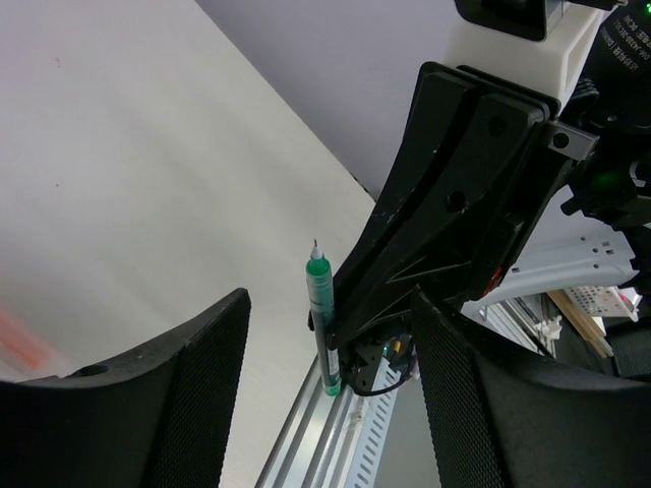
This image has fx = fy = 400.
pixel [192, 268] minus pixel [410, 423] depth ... -121 millimeters
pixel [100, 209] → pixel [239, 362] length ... 306 millimeters
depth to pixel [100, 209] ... 371 millimeters
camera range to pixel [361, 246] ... 175 millimeters
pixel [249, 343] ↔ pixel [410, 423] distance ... 260 millimeters
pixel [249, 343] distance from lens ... 418 millimeters
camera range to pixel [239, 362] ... 138 millimeters
